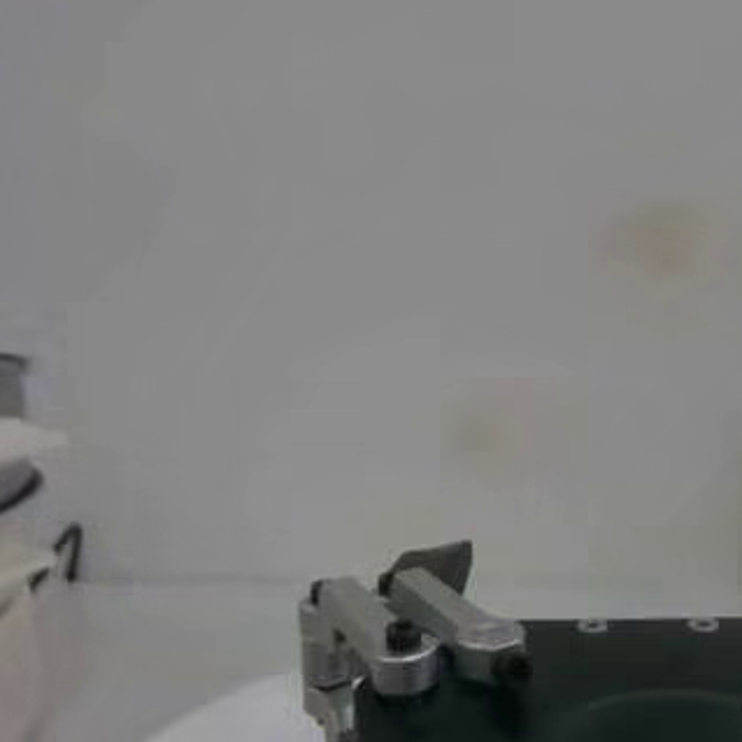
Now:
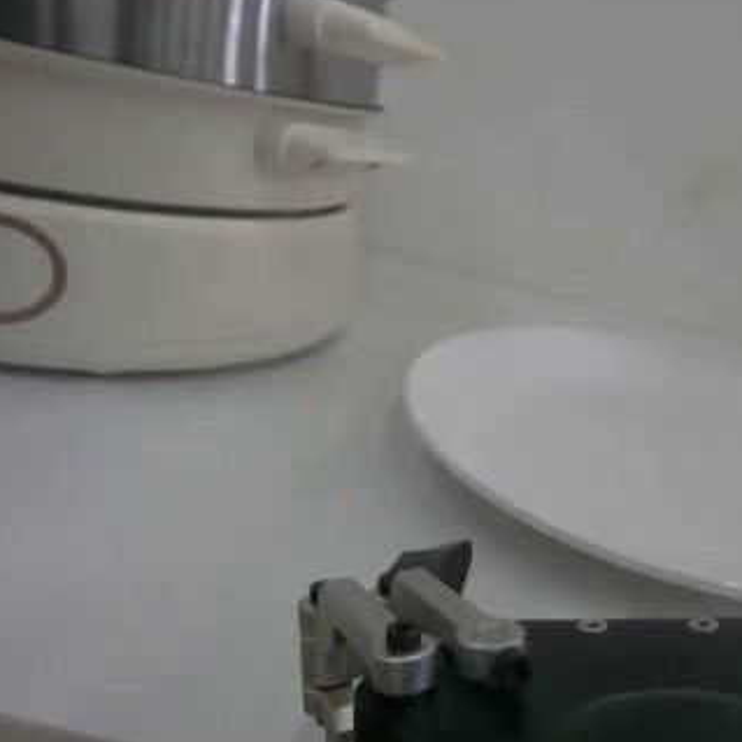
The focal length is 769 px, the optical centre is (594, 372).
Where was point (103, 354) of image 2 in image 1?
out of view
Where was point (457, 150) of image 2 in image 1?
[200, 456]
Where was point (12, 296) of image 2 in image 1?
out of view
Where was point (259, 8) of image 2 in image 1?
out of view
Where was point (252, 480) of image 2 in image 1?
out of view
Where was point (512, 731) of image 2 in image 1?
on the gripper
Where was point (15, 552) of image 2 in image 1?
out of view
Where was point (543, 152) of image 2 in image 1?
[293, 439]
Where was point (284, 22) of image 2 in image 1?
out of view
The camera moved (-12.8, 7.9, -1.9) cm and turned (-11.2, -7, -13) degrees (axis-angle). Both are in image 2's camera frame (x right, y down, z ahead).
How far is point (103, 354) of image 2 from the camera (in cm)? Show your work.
In image 1: out of view, so can't triangulate
Depth: about 36.7 cm
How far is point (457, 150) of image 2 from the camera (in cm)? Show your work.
In image 1: (200, 456)
Lens distortion: small
Without the rotation = (200, 456) rotated by (11.2, 7, 13) degrees = (317, 229)
Shift in x = 317 - 457 = -140 px
Pixels from centre = 317 - 594 = -277 px
Depth = (focal length * move right - pixels from centre * move ahead) / shift = (769 * (-12.8) - (-277) * (-1.9)) / (-140) = (-9843.2 - 526.3) / (-140) = -10369.5 / (-140) = 74.1 cm
